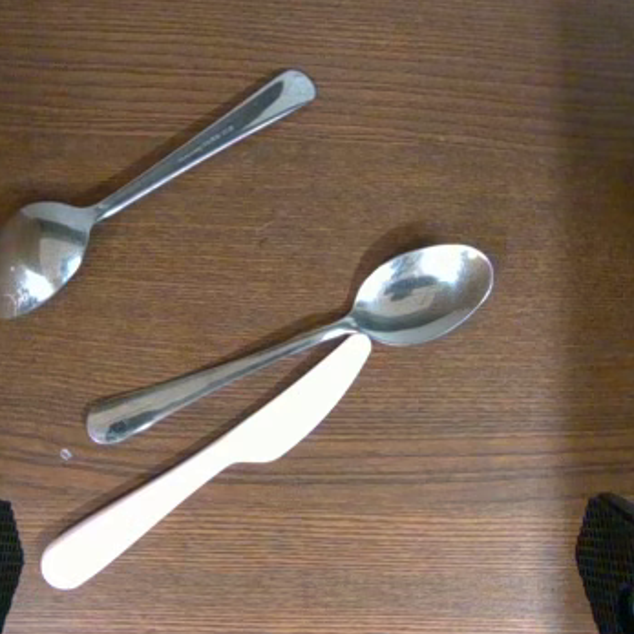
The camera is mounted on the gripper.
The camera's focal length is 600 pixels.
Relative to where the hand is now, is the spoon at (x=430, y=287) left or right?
right
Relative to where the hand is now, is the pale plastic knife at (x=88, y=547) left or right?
left
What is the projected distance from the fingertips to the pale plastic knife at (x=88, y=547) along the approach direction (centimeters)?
12.1 cm
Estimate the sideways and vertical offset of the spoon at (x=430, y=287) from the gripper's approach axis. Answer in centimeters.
5.9 cm right / 3.7 cm down
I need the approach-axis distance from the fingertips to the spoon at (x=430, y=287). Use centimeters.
18.5 cm
